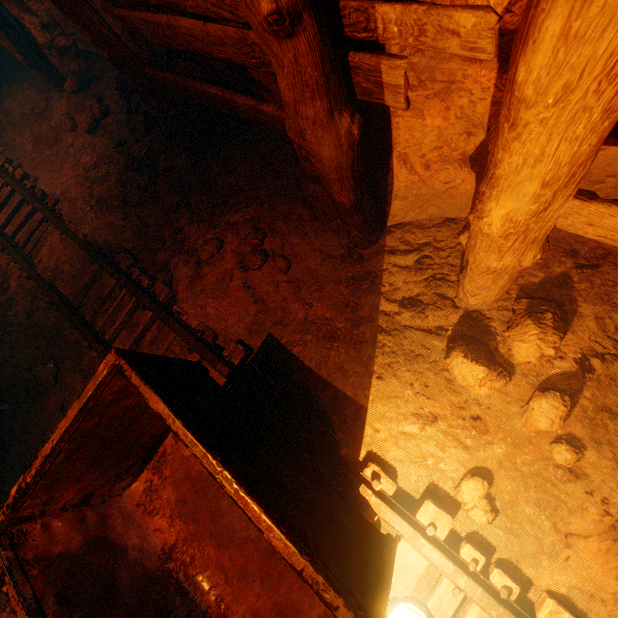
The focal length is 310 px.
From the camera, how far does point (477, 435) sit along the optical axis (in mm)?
2244

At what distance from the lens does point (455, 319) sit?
2.47 meters

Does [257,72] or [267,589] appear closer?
[267,589]

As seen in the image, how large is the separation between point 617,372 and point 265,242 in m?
3.00

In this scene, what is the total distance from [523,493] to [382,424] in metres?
1.00

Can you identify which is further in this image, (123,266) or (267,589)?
(123,266)

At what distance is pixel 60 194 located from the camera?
15.3 ft

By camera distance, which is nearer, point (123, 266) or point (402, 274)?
point (402, 274)

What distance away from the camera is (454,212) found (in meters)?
2.63

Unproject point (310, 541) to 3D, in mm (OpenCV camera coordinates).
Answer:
(5, 802, 1067)

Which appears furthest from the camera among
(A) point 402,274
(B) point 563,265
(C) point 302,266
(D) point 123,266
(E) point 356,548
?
(D) point 123,266

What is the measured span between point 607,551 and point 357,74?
3.03m

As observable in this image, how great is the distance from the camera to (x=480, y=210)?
4.32 feet

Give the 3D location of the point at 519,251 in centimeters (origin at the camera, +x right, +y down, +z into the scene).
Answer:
(107, -29, 157)

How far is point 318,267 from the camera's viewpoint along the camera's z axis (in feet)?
10.1

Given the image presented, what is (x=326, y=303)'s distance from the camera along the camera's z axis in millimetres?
2900

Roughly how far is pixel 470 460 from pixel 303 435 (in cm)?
123

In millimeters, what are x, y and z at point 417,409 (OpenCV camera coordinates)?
(828, 769, 2355)

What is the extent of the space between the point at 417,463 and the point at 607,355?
4.82 ft

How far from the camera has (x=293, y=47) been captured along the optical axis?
1.30 metres

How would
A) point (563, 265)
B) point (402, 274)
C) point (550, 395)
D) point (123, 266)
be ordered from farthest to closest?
point (123, 266)
point (402, 274)
point (563, 265)
point (550, 395)

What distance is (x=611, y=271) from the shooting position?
208 centimetres

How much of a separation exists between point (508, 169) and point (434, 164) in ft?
4.45
